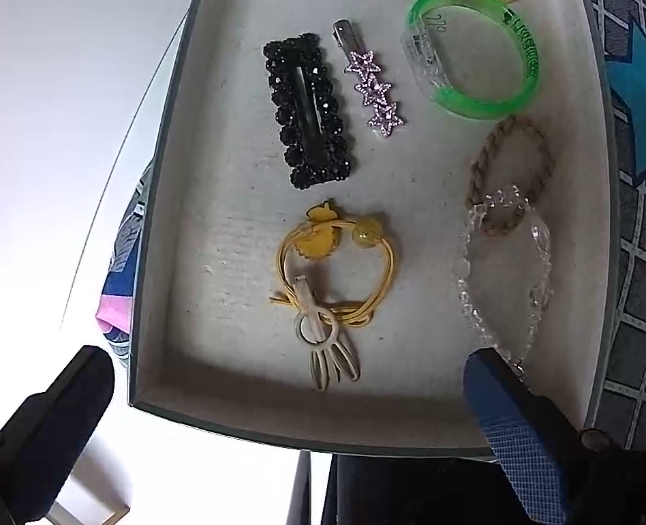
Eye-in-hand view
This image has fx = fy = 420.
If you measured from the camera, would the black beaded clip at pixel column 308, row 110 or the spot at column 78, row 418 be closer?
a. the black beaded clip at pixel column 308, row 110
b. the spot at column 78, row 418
b
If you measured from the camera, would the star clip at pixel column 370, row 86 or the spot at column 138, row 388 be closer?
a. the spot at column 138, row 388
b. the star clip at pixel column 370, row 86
a
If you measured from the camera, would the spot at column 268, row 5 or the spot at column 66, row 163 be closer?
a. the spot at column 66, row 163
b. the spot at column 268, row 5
b
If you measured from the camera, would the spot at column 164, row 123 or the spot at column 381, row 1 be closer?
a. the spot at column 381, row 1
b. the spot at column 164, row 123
b
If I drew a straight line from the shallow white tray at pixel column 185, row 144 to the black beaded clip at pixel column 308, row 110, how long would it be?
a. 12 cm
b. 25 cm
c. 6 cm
c
